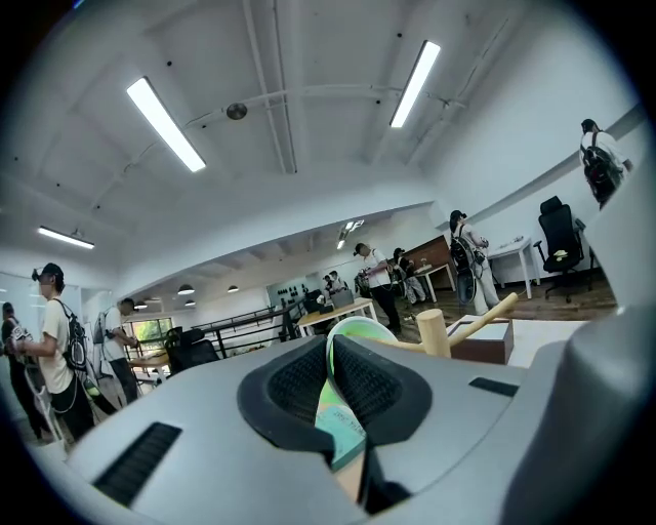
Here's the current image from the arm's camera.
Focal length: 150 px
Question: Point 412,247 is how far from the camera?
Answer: Maybe 4.59 meters.

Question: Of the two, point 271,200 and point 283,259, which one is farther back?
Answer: point 283,259

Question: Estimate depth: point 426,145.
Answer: 2.72 meters or so.

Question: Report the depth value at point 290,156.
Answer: 2.56 meters, roughly.

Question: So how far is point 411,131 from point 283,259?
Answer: Just about 4.90 meters.

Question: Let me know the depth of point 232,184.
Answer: About 2.84 meters.

